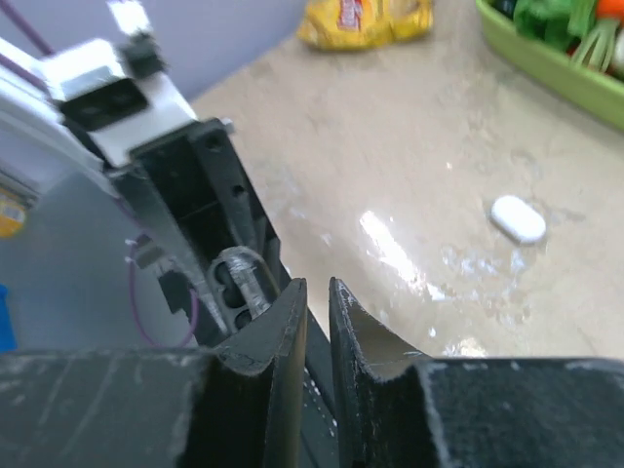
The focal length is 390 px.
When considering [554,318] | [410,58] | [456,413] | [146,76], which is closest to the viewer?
[456,413]

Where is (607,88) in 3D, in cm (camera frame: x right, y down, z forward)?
(33.1, -17.4, 43.5)

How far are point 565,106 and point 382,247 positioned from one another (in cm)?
31.7

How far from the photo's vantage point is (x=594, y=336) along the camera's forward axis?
1.314 ft

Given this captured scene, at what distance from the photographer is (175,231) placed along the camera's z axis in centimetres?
22.9

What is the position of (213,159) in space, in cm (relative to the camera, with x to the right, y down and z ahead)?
(-6.4, -4.8, 23.0)

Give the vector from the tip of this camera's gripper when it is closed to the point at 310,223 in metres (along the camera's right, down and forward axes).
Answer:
(-0.012, -0.041, 0.392)

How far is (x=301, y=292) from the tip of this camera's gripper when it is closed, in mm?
22

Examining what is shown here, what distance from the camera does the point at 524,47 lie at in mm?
506

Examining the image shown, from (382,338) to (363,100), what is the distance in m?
0.580

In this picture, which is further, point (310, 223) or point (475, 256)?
point (310, 223)

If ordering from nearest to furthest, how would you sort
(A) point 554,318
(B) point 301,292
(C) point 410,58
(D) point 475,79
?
(B) point 301,292 → (A) point 554,318 → (D) point 475,79 → (C) point 410,58

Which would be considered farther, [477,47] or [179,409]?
[477,47]

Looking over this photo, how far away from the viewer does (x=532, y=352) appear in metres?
0.409

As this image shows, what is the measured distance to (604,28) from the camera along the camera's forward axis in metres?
0.423

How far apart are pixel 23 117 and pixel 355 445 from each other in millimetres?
407

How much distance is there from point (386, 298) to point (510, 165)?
0.242 metres

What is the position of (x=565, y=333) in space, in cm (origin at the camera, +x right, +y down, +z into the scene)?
(26.4, 10.1, 40.8)

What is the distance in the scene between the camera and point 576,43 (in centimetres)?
44.8

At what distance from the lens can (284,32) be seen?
0.743 m

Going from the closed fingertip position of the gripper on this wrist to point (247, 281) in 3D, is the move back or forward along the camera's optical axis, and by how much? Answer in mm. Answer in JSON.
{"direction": "forward", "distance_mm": 61}

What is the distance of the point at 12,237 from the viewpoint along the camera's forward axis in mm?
669

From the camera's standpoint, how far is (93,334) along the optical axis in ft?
1.798

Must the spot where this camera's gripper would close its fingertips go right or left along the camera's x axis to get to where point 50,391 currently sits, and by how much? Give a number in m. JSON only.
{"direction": "left", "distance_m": 0.021}

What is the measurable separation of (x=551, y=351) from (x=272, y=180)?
0.424 meters

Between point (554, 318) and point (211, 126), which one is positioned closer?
point (211, 126)

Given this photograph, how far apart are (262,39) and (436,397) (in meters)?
0.814
